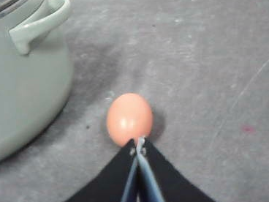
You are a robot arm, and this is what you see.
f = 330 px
The forward distance from the fingertips along the gripper's axis to the egg seen at (130, 118) is 14.3 centimeters.
To be in line with the egg seen at (130, 118), the fingertips should slide 0.7 centimeters to the left.
